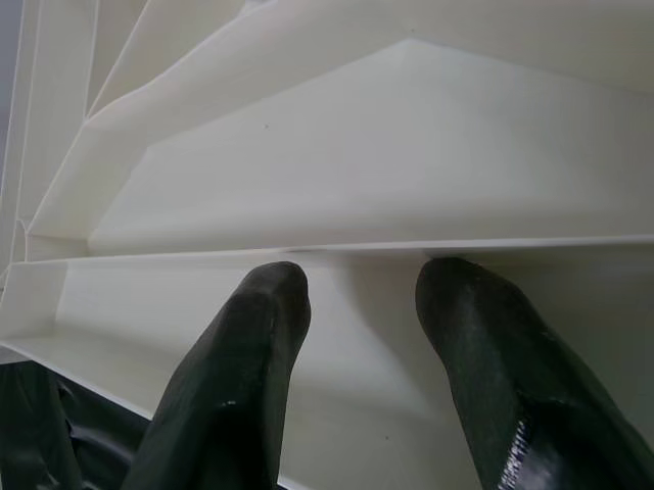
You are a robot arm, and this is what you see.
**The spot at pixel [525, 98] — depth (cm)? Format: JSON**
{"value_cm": 9.5}

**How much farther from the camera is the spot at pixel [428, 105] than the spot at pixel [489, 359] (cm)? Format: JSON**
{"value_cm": 4.8}

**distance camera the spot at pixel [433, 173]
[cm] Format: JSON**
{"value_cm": 10.9}

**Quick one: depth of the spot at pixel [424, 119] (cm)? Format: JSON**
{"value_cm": 11.3}

